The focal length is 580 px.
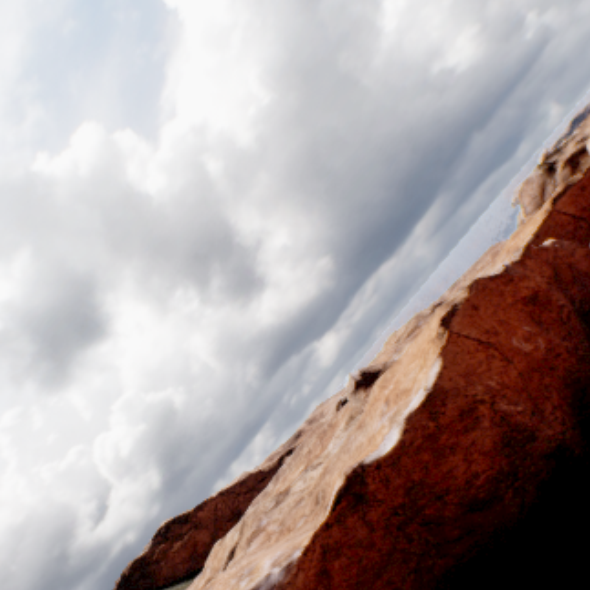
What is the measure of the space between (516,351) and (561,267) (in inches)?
518

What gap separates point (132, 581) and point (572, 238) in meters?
55.6

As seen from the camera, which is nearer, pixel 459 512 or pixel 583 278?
pixel 459 512

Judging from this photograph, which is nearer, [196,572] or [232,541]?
[232,541]

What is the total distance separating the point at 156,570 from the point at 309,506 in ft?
138

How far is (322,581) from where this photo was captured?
801 inches

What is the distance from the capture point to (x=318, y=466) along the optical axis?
32374 mm

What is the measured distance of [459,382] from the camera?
2421 centimetres

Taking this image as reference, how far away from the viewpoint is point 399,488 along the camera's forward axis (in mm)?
22474

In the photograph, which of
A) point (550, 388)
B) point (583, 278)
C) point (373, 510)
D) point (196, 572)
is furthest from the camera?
point (196, 572)

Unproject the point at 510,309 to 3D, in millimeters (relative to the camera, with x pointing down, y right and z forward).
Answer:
(1090, 10016, 29824)

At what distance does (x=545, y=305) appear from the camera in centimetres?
3243

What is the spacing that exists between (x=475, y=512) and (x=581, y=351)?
470 inches

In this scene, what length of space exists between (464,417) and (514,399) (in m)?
3.04

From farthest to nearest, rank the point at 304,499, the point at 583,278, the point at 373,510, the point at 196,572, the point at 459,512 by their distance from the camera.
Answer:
the point at 196,572 → the point at 583,278 → the point at 304,499 → the point at 459,512 → the point at 373,510

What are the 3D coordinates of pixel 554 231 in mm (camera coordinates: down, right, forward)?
(-4336, 20568, 52782)

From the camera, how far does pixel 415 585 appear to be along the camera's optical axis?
74.5 ft

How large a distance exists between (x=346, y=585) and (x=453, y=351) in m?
10.6

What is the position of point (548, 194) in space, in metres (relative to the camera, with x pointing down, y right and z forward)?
(-9.82, 27.21, 72.23)

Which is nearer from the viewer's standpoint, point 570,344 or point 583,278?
point 570,344

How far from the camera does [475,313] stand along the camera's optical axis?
2826 centimetres

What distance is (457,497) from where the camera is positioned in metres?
23.4

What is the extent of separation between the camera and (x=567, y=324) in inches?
1305
